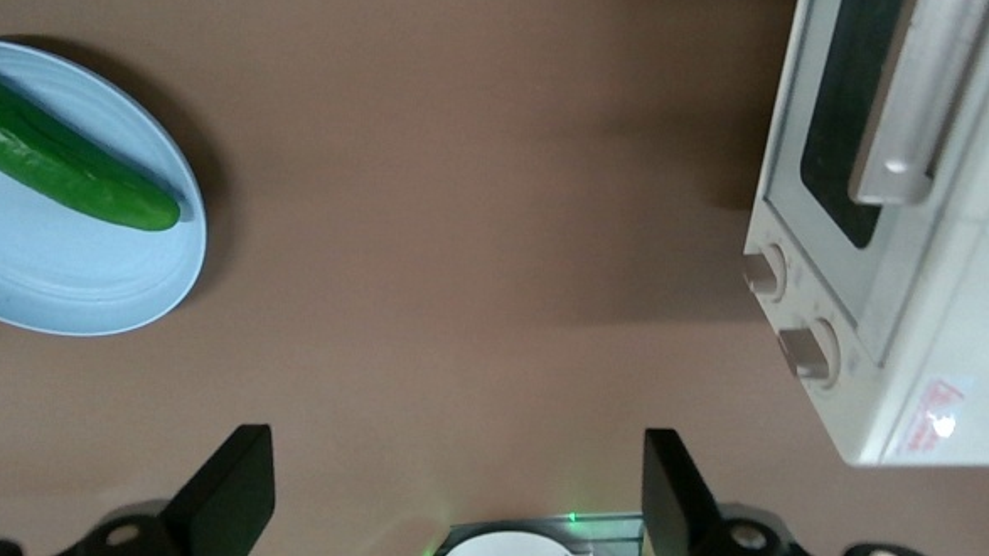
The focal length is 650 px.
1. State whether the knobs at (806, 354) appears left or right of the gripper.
Right
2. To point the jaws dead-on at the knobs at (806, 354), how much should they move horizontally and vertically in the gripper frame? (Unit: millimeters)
Right: 166 millimeters and down: 49 millimeters
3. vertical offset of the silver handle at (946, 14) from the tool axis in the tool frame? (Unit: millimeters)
Up: 111 millimeters
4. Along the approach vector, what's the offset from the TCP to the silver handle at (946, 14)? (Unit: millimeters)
Roughly 85 millimeters
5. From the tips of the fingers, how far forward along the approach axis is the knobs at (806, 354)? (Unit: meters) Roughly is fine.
Roughly 0.19 meters
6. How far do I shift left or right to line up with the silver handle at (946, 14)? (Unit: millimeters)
Right: 161 millimeters
